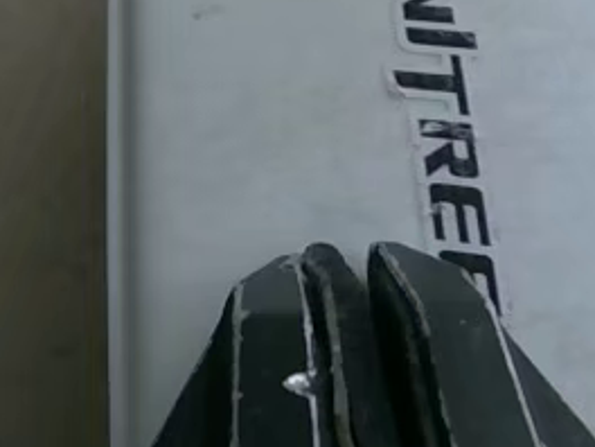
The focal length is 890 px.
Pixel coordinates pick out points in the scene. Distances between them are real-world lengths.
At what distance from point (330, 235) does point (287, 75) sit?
0.021m

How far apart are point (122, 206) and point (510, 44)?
5.1 cm

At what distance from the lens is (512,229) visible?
0.101 metres

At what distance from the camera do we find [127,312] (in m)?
0.098

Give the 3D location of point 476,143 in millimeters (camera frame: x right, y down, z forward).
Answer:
(21, -9, 105)

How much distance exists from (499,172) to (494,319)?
3.1 centimetres

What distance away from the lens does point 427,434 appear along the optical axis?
0.066m

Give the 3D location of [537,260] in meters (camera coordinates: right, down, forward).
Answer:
(0.027, 0.004, 0.100)

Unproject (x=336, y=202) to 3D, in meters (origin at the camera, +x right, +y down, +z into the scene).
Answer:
(0.004, -0.002, 0.102)

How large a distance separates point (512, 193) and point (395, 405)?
0.040m

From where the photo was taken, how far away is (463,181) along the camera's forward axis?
0.338 feet

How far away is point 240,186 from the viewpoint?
0.102 metres

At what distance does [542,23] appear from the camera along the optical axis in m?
0.110

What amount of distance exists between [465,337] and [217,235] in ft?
0.117

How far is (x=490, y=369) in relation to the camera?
7.0cm

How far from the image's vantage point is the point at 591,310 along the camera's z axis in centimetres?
9.9

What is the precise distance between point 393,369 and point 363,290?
0.053 ft

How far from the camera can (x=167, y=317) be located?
0.096m
